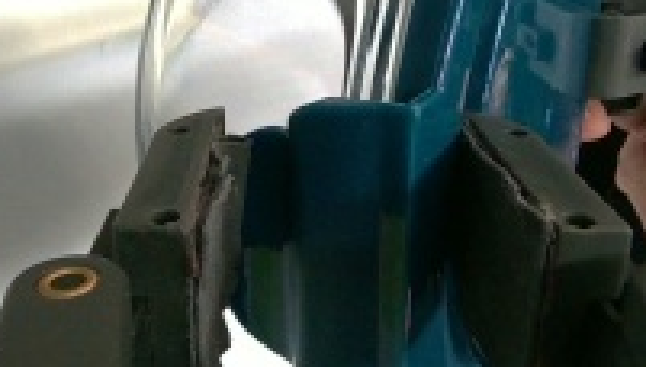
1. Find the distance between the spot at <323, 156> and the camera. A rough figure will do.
0.10 meters.
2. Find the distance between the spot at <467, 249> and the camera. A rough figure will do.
0.10 meters.
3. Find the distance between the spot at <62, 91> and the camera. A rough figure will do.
0.33 meters.
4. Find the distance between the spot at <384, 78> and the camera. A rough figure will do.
0.10 meters.
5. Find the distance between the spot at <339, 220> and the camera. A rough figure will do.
0.10 meters.
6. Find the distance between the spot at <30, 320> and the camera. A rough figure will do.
0.06 meters.
